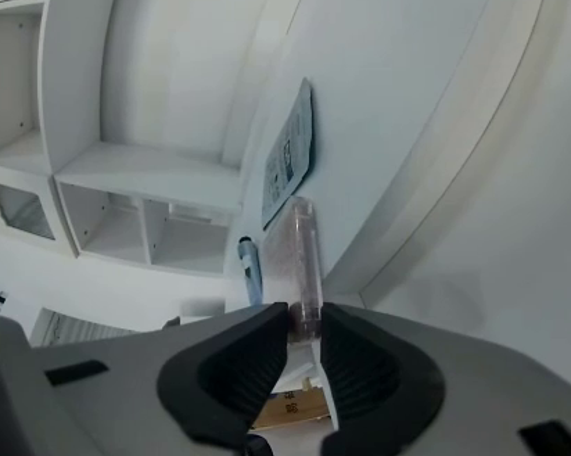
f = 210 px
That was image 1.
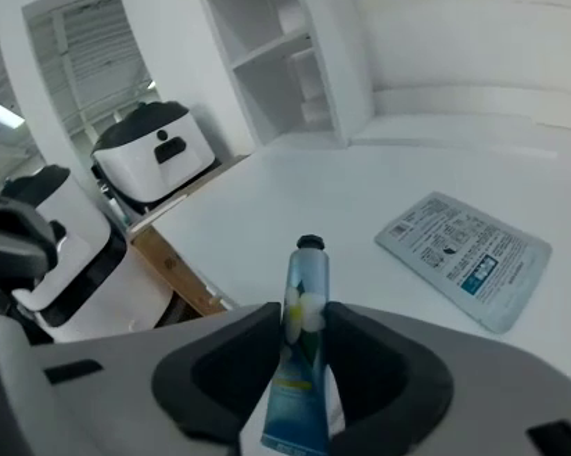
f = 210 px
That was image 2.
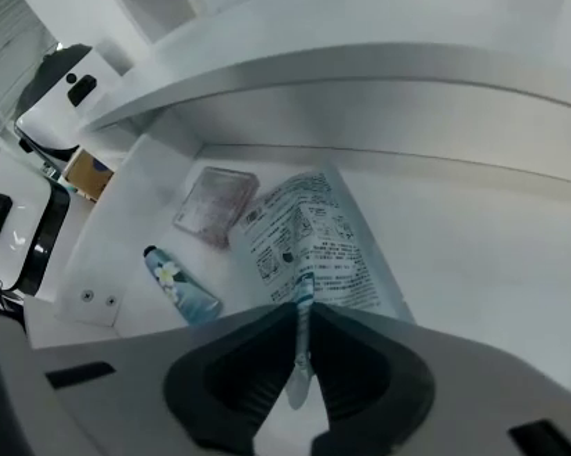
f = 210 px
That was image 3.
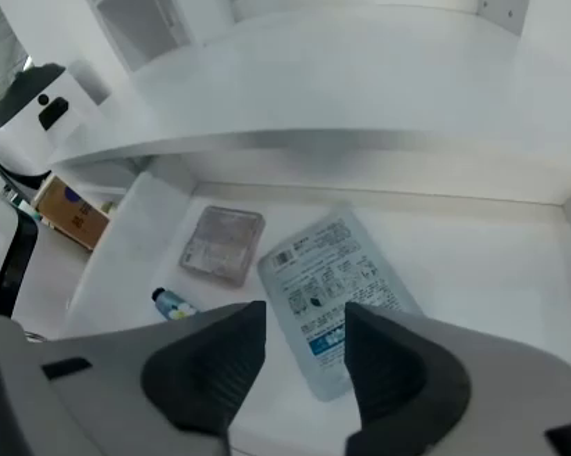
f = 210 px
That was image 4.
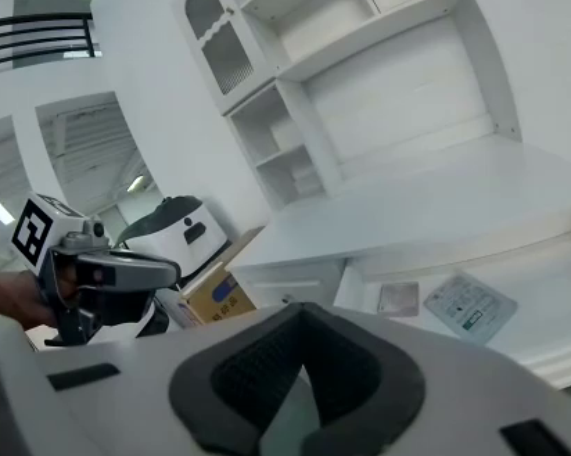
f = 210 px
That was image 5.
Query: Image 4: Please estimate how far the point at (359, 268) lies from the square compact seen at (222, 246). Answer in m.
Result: About 0.151 meters
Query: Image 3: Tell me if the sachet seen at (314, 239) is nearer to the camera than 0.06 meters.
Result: Nope
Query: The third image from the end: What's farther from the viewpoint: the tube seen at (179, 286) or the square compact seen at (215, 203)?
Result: The square compact
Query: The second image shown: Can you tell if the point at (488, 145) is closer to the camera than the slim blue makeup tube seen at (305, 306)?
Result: Nope
